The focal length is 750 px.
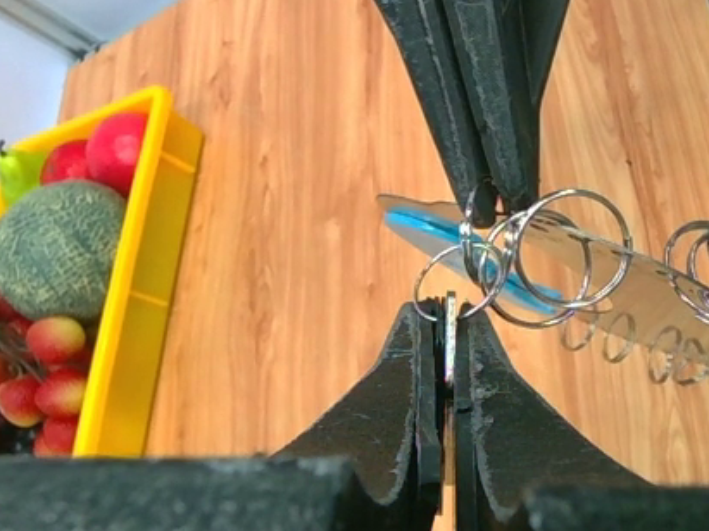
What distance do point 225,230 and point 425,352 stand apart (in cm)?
53.1

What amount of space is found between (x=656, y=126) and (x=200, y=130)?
0.424 metres

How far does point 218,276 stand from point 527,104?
0.500 m

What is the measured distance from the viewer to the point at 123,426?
59.1 centimetres

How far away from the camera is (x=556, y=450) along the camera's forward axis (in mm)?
83

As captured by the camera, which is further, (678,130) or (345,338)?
(345,338)

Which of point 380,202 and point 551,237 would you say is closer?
point 551,237

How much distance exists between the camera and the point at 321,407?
511 mm

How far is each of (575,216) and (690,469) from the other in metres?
0.157

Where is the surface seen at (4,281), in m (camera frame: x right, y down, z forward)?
(-0.265, 0.012, 0.611)

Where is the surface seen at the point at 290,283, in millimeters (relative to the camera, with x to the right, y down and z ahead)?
(-45, 13, 569)

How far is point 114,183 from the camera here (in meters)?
0.665

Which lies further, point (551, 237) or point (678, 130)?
point (678, 130)

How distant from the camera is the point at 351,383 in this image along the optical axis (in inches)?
19.75

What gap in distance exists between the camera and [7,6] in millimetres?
903

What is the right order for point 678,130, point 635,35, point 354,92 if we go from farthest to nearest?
point 354,92
point 635,35
point 678,130

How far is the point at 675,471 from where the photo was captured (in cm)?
35.3

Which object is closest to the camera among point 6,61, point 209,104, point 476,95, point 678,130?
point 476,95

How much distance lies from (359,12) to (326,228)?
197mm

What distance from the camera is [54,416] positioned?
0.599 metres

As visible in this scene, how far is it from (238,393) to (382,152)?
0.675 feet

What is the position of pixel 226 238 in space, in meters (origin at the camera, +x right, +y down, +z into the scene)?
(-0.103, -0.023, 0.635)

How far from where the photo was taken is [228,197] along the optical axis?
0.652 metres
